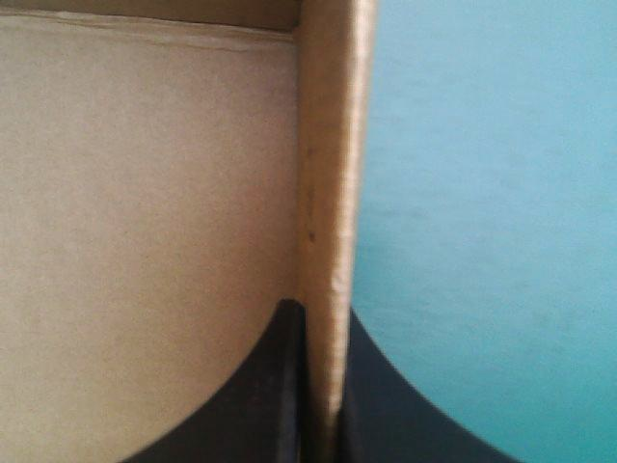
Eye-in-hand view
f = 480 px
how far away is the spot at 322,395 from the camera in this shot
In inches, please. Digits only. 3.5
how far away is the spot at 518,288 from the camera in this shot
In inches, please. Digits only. 7.4
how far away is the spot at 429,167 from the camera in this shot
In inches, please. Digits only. 7.1
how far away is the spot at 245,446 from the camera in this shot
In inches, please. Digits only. 2.5
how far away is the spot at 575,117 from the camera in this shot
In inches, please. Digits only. 7.2
